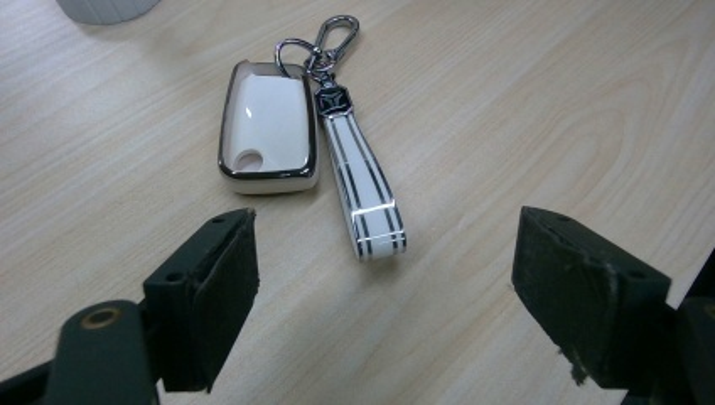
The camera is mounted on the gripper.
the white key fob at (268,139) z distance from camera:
6 inches
